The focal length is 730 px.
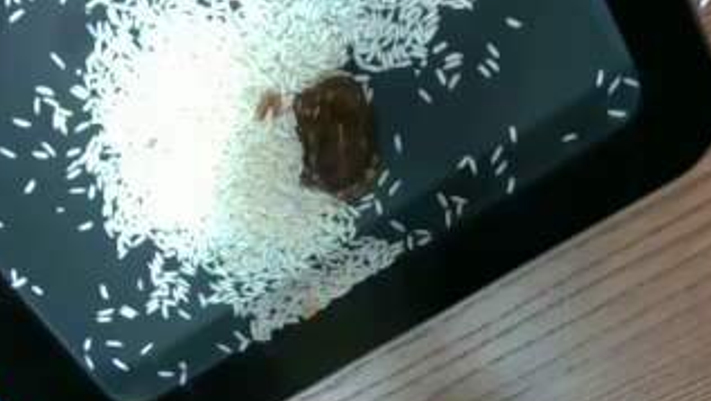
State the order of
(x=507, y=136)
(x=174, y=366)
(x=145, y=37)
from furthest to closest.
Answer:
(x=174, y=366)
(x=507, y=136)
(x=145, y=37)

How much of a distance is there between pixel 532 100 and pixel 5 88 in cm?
19.2

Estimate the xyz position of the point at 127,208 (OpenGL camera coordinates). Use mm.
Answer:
(-88, -3, -278)

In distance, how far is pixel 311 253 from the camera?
0.946 ft

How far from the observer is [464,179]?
284 millimetres

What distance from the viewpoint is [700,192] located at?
29.5 centimetres

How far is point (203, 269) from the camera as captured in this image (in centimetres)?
28.8

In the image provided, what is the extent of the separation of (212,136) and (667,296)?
198 mm

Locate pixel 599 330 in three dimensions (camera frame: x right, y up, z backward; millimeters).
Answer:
(104, -56, -311)

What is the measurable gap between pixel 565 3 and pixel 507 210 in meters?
0.08

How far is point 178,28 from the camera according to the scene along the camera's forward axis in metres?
0.26

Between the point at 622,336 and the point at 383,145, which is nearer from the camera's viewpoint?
the point at 383,145

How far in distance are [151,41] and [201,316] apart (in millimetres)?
109

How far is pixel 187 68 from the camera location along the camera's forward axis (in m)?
0.26

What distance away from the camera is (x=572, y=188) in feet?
0.91

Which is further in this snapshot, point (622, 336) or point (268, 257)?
point (622, 336)

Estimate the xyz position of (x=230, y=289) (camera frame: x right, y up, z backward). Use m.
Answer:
(-0.050, -0.036, -0.291)

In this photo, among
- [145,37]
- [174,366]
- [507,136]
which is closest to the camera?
[145,37]

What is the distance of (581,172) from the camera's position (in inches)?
11.07

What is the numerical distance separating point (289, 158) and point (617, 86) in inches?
4.92

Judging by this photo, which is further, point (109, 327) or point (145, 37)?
point (109, 327)

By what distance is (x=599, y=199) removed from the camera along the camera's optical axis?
261 mm

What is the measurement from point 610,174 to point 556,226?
0.100ft
